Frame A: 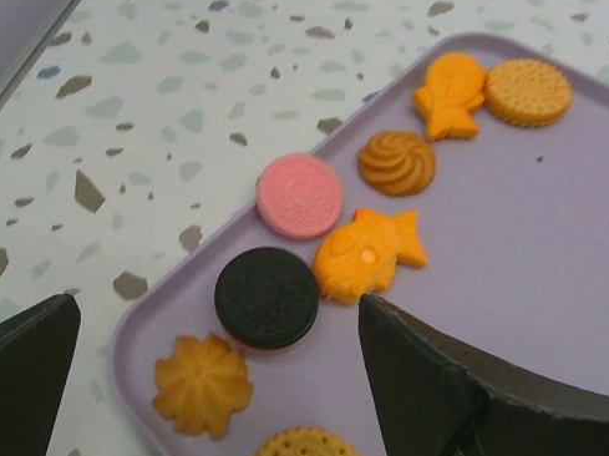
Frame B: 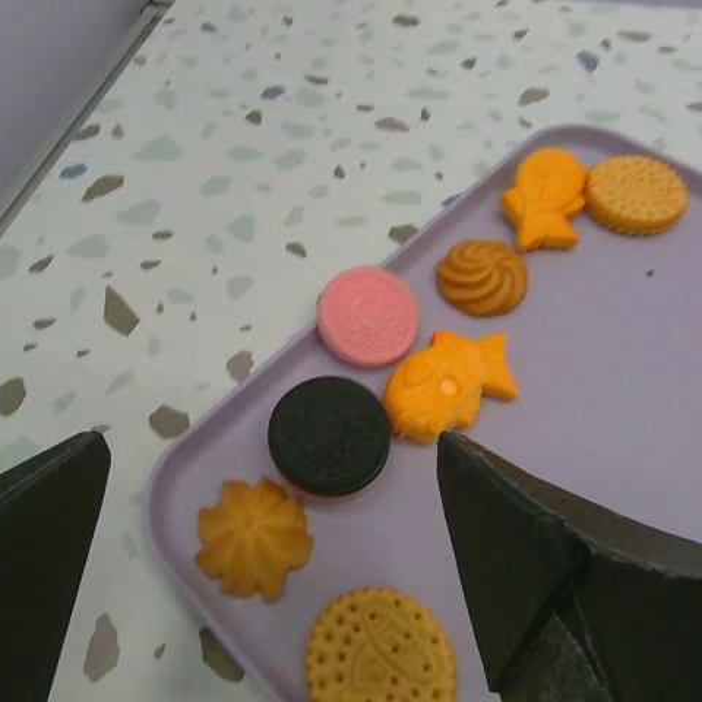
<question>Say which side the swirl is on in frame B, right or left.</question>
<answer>Right</answer>
